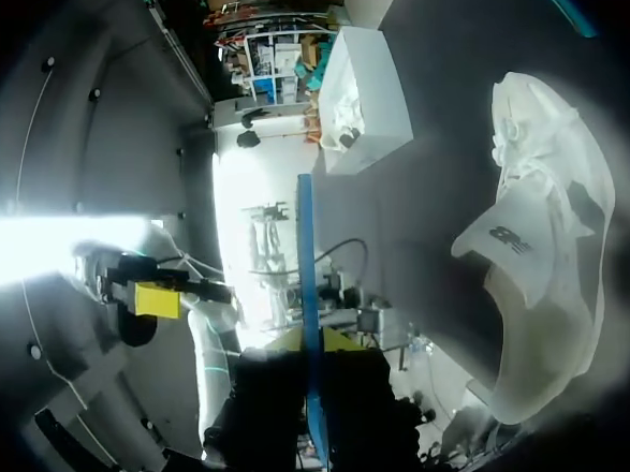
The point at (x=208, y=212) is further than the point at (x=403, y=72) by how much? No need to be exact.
4.1 meters.
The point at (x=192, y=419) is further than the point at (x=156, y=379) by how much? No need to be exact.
0.4 meters.
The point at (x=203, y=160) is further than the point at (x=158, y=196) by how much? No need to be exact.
1.4 meters.
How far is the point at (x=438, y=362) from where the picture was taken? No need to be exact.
1.4 meters.
